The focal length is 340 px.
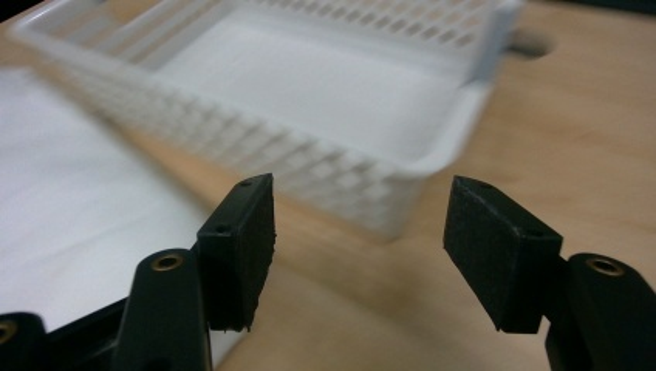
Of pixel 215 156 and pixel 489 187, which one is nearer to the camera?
pixel 489 187

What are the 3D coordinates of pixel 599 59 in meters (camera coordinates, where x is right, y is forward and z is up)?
(0.239, 0.293, 0.111)

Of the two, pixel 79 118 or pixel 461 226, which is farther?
pixel 79 118

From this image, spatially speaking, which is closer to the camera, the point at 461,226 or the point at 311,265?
the point at 461,226

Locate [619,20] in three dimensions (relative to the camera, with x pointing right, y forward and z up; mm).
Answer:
(284, 326, 160)

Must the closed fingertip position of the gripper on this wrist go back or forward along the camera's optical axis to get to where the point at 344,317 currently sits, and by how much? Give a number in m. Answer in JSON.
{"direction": "forward", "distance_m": 0.070}

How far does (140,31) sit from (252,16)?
0.12 m

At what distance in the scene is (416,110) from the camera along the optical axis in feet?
0.88

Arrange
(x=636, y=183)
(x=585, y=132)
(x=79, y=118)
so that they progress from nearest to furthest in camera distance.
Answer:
1. (x=636, y=183)
2. (x=585, y=132)
3. (x=79, y=118)

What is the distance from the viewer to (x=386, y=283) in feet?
0.63

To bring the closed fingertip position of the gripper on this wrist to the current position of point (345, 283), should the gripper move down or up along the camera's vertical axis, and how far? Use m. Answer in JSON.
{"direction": "down", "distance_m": 0.050}

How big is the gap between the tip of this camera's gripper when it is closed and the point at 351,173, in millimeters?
60

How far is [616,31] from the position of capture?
31.6cm

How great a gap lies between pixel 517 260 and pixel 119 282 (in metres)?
0.21

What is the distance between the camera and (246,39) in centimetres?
34.3

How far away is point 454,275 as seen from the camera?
19.2 cm

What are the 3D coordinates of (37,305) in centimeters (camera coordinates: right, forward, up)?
(-16.4, 19.0, -6.8)

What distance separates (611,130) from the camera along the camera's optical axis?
24.6 centimetres

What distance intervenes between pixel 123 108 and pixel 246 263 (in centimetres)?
24.0

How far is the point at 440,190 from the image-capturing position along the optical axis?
0.741 ft

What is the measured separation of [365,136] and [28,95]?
315mm

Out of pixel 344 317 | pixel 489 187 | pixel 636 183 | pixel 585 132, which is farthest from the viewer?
pixel 585 132

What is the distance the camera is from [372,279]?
194mm

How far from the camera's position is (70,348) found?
59mm

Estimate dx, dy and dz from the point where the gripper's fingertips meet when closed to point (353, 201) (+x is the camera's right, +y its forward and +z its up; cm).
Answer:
(0.6, 8.0, -0.3)

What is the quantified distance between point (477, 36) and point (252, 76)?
0.20 meters

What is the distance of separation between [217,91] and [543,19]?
328mm
